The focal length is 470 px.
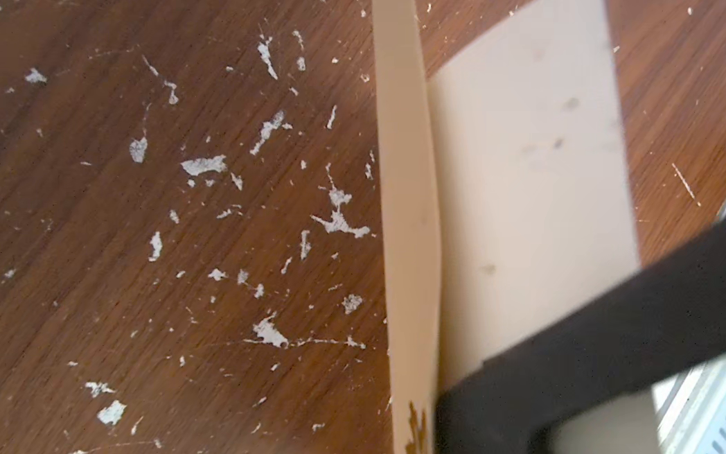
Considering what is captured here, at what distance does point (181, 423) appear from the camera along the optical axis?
20.0 centimetres

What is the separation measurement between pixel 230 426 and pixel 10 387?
0.080m

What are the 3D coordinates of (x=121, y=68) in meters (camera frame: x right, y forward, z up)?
(-0.089, 0.197, 0.053)

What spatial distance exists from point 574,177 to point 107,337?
0.189 meters

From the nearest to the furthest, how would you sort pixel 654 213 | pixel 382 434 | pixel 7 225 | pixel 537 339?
pixel 537 339, pixel 7 225, pixel 382 434, pixel 654 213

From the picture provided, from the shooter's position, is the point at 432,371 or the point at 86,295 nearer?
the point at 432,371

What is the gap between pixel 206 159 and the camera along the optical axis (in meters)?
0.204

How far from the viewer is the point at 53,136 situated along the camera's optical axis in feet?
0.624

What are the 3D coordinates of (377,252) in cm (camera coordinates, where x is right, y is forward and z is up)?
(0.8, 22.4, -1.3)

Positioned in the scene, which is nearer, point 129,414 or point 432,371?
point 432,371

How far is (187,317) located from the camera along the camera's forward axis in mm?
201

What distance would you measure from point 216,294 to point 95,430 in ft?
0.221

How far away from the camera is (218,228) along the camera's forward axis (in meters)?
0.205

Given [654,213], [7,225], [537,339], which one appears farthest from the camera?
[654,213]

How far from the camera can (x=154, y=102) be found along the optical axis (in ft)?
0.654

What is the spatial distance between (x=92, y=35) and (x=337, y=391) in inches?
6.45

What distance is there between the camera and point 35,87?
0.189m

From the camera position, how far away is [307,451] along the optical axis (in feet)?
0.704

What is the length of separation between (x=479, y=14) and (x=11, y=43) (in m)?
0.191

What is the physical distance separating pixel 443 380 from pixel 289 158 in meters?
0.153

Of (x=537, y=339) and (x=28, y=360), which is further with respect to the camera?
(x=28, y=360)

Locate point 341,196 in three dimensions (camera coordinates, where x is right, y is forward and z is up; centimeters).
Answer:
(-0.8, 22.0, 1.1)

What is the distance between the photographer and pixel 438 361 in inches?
2.98
